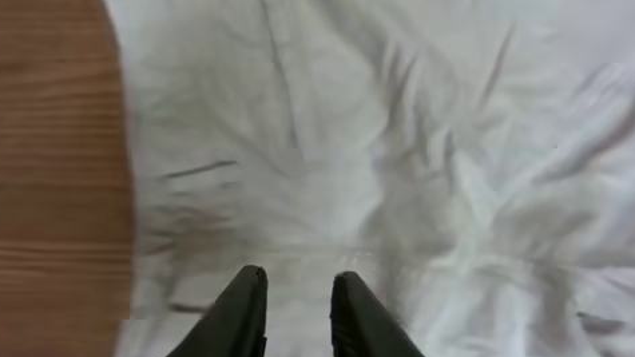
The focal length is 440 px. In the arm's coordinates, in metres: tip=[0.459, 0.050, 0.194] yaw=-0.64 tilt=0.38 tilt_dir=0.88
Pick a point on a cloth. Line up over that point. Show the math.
Cloth: pixel (424, 63)
Where the gripper would land: (296, 160)
Gap right in the picture ≈ 0.087 m
Gap up in the picture ≈ 0.067 m
Picture right, in the arm's axes = (cos(yaw), sin(yaw)) = (cos(-0.64), sin(-0.64)) = (0.802, -0.597)
Picture up, in the arm's axes = (-sin(yaw), cos(yaw)) = (0.597, 0.802)
Move = gap right × picture right + gap up × picture up = 0.087 × (0.802, -0.597) + 0.067 × (0.597, 0.802) = (0.110, 0.002) m
Target = tip + move = (0.459, 0.050) + (0.110, 0.002) = (0.569, 0.052) m
Distance to move = √(0.110² + 0.002²) = 0.110 m
Lined up already (within 0.02 m)? 0.110 ≥ 0.02, so no
